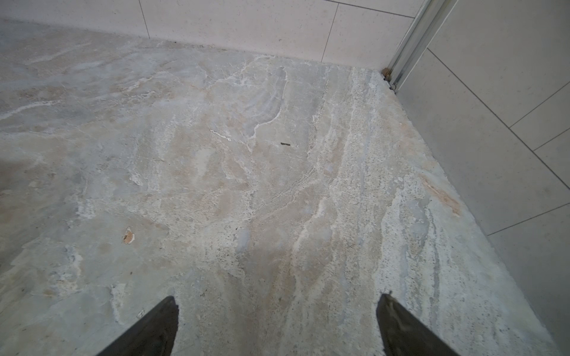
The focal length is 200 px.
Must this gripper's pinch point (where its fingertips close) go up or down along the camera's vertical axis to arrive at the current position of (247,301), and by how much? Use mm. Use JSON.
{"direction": "down", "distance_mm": 26}

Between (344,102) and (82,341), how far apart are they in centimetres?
34.4

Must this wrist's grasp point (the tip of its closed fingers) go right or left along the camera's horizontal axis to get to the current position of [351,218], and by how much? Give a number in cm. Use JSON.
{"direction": "right", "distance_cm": 7.2}

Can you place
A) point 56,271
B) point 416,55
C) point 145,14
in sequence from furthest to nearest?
1. point 416,55
2. point 145,14
3. point 56,271

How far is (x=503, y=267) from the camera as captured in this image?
187mm

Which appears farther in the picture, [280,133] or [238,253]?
[280,133]

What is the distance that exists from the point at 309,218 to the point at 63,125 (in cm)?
26.1

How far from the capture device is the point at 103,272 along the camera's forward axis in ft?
0.455

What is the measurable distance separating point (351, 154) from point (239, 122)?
138 mm

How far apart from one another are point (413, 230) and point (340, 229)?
0.246ft

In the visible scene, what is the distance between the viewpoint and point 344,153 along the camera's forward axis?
0.772 ft

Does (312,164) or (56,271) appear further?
(312,164)

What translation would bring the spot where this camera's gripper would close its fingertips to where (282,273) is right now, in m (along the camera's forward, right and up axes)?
(0.061, 0.005, -0.013)

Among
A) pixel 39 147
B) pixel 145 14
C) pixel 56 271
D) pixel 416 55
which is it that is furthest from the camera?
pixel 416 55

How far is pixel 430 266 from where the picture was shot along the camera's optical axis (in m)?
0.176

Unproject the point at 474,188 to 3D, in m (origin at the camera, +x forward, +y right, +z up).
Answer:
(0.278, 0.275, -0.002)

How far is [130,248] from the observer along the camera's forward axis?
0.491 ft

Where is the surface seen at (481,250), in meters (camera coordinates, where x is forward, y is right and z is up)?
(0.193, 0.199, -0.058)

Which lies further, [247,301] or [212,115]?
[212,115]

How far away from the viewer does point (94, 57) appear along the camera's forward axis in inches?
10.70

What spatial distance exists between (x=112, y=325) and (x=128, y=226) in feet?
0.208

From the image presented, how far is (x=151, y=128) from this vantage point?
0.216 metres

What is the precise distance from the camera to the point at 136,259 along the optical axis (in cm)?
14.6

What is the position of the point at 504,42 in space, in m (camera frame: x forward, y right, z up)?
(0.252, 0.285, 0.169)

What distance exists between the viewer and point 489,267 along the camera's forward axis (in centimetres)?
18.4

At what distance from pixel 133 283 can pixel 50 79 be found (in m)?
0.266

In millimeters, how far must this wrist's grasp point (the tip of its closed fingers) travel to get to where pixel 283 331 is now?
59
